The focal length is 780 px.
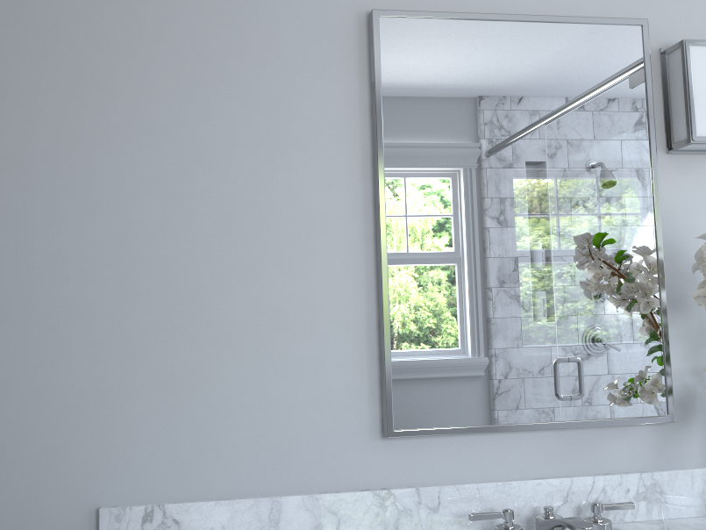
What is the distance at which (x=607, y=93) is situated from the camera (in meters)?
1.89

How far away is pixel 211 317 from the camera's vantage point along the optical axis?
1701 mm

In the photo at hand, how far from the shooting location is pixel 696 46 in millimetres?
1872

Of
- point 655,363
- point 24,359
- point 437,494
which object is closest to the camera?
point 24,359

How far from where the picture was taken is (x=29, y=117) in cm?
166

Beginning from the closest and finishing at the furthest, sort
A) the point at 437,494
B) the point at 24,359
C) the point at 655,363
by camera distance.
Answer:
1. the point at 24,359
2. the point at 437,494
3. the point at 655,363

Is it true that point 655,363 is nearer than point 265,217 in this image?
No

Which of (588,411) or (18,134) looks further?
(588,411)

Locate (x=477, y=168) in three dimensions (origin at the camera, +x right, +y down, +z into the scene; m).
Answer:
(0.29, -0.22, 1.81)

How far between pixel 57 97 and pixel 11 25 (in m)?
0.19

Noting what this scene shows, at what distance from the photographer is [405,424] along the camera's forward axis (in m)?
1.74

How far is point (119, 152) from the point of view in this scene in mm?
1689

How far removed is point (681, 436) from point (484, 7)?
1.13 meters

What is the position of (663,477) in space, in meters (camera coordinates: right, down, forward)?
(0.73, 0.50, 1.85)

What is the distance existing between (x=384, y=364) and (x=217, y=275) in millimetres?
421

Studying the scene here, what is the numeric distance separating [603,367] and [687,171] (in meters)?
0.54

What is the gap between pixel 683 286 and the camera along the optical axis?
192 centimetres

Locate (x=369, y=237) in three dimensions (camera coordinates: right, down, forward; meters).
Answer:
(0.04, -0.06, 1.78)

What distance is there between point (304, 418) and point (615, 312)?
0.77m

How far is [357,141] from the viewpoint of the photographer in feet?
5.88

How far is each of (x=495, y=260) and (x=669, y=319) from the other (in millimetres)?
469

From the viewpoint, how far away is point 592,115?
6.16 ft

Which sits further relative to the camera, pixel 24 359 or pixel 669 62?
pixel 669 62
